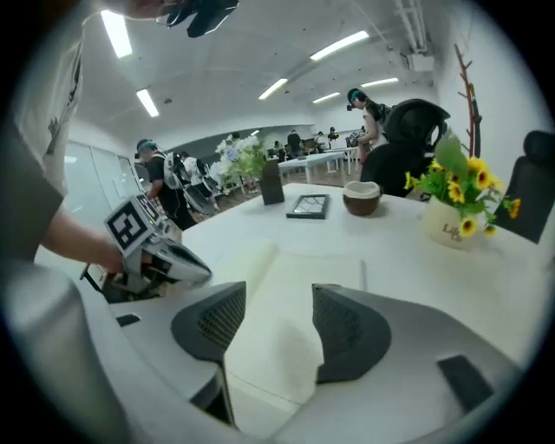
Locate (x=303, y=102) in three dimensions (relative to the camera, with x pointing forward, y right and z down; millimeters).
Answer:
(4311, 1014, -4753)

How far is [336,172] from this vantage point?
416.2 cm

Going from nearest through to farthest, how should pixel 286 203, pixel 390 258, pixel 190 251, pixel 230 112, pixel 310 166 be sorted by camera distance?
pixel 390 258 < pixel 190 251 < pixel 286 203 < pixel 310 166 < pixel 230 112

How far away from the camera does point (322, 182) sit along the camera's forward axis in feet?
11.24

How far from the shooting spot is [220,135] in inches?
151.45

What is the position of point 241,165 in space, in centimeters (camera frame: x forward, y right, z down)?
(37.2, -11.2, -15.9)

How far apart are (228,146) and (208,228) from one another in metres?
0.28

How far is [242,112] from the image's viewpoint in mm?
3647

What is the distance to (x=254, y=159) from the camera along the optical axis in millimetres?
393

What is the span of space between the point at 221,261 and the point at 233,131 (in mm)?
4886

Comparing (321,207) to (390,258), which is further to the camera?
(321,207)

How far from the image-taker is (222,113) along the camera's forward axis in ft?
11.06

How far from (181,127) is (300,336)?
16.625ft

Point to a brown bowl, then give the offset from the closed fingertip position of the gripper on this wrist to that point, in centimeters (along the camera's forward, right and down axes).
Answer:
(362, 198), offset (16.1, 20.1, -9.7)

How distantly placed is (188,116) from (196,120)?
10.83 inches

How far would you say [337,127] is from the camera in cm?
457.7

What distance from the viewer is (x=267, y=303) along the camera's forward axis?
0.16 metres

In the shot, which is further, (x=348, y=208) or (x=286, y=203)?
(x=286, y=203)
